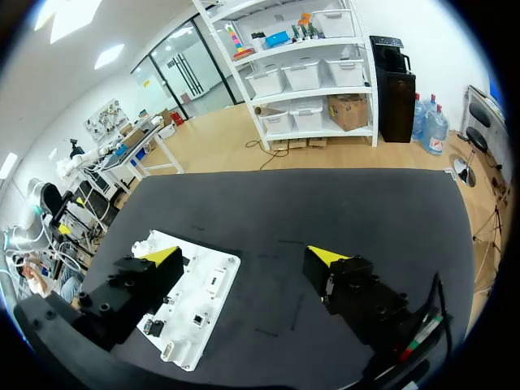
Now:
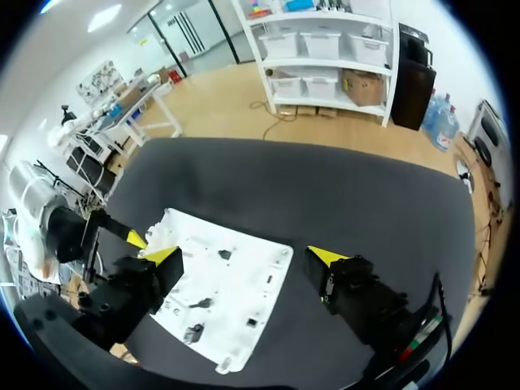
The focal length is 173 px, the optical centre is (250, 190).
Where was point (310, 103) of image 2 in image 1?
[300, 136]
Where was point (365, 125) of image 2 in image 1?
[355, 149]
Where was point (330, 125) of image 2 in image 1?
[321, 155]
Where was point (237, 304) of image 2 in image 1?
[193, 304]
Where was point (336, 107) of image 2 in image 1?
[325, 136]
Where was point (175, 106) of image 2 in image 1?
[177, 147]
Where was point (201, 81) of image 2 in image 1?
[202, 123]
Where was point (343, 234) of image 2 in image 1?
[288, 243]
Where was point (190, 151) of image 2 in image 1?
[175, 185]
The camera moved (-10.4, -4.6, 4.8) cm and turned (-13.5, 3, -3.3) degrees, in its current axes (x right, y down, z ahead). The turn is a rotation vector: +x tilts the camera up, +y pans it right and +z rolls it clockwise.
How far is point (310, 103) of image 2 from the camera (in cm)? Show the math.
Match in image 1: (300, 136)
Lens distortion: too large to triangulate
Depth: about 130.3 cm
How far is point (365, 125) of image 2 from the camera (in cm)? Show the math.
Match in image 1: (355, 149)
Lens distortion: too large to triangulate
Depth: about 113.7 cm
